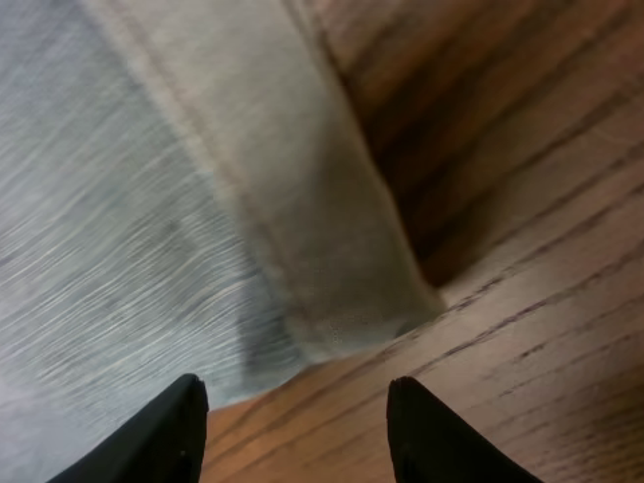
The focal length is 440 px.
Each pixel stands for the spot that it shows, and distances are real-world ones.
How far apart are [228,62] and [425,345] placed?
0.276 feet

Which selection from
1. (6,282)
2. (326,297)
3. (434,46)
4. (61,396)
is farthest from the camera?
(61,396)

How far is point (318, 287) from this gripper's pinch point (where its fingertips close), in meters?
0.027

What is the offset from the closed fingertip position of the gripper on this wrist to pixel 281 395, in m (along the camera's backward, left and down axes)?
(-0.038, 0.007, 0.013)

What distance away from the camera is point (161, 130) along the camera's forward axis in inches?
3.95

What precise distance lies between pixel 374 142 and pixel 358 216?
0.017 metres

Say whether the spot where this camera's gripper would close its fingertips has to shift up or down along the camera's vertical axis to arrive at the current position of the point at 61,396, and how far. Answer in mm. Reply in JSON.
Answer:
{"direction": "down", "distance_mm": 21}

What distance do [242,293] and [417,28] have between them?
2.96 inches

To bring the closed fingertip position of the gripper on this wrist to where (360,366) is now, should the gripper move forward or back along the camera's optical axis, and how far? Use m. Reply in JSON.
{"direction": "forward", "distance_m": 0.028}

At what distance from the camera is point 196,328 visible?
0.412 feet

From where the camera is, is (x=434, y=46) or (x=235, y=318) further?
(x=235, y=318)

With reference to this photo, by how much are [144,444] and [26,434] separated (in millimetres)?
145

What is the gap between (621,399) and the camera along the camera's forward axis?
114 mm

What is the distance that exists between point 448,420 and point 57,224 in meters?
0.110

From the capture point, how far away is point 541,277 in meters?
0.103

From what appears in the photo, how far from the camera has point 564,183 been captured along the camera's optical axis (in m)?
0.093

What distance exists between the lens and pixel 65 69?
97mm

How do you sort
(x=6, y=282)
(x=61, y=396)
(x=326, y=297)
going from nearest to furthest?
(x=326, y=297) → (x=6, y=282) → (x=61, y=396)

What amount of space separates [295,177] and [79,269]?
0.073 m

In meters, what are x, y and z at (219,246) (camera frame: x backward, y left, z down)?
(-0.111, 0.027, 0.001)

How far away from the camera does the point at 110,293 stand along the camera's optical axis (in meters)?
0.125

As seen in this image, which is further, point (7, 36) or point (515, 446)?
point (515, 446)

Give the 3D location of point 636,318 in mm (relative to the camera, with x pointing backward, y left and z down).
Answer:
(-103, -72, 18)

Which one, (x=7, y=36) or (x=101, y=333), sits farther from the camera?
(x=101, y=333)

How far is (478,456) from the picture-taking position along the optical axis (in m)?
0.061

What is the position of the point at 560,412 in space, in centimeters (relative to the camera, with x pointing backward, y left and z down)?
(-11.9, -6.3, 4.5)

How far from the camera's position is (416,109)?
0.090 meters
